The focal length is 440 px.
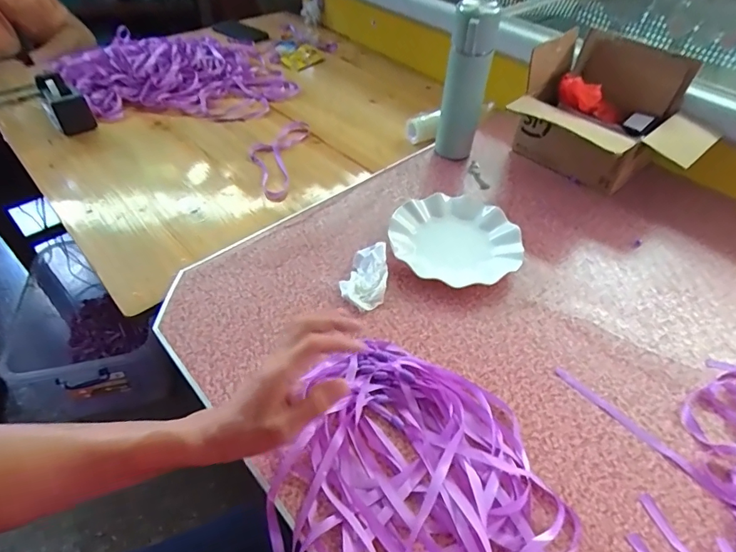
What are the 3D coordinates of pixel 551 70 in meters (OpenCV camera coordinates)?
(0.309, -0.347, 0.745)

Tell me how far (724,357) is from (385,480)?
0.43 metres

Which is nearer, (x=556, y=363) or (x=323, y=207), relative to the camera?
(x=556, y=363)

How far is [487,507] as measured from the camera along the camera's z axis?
394 millimetres

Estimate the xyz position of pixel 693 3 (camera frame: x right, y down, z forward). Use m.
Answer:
(1.181, -0.988, 1.598)

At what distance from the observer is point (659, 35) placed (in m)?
1.75

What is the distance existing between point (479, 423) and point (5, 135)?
3.357ft

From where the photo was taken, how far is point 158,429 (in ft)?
1.25

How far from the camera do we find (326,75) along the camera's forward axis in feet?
3.57

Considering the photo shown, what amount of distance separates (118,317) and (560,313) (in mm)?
1185

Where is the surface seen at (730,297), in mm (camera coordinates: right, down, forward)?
(483, 29, 587)

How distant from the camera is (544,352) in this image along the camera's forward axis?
0.53 m

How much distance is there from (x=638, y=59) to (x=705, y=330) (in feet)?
1.49

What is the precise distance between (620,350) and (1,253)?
1960 mm

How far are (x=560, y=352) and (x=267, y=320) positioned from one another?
0.36m

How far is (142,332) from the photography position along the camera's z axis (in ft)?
4.00

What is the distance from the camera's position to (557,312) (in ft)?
1.86

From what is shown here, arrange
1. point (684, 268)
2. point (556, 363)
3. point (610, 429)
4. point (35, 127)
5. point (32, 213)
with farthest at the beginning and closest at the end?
point (32, 213) > point (35, 127) > point (684, 268) > point (556, 363) > point (610, 429)

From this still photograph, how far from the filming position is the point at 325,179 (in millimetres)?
937

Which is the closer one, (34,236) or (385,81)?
(385,81)

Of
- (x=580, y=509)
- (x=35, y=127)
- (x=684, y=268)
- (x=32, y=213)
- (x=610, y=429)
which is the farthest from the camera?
(x=32, y=213)

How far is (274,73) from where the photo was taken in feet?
3.48

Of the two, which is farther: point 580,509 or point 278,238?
point 278,238
